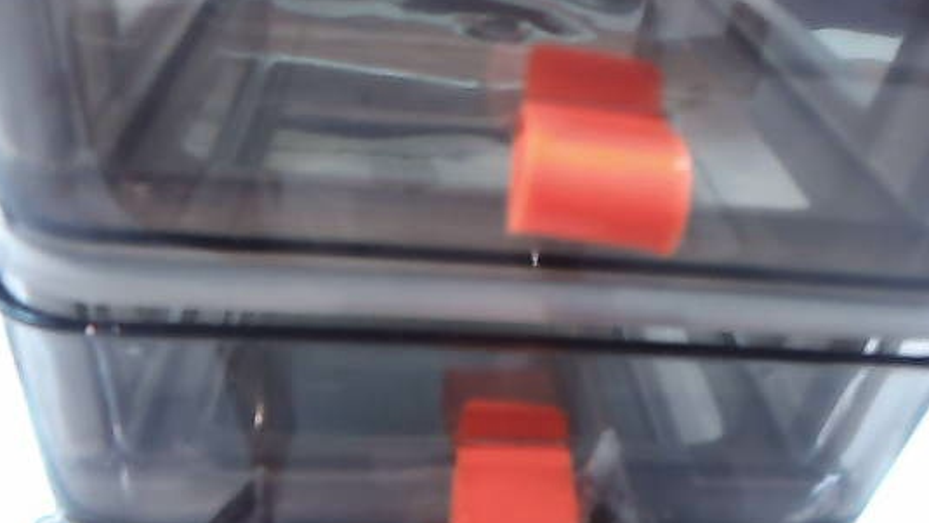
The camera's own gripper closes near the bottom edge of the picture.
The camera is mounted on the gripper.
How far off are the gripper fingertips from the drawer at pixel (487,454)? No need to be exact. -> 2 centimeters
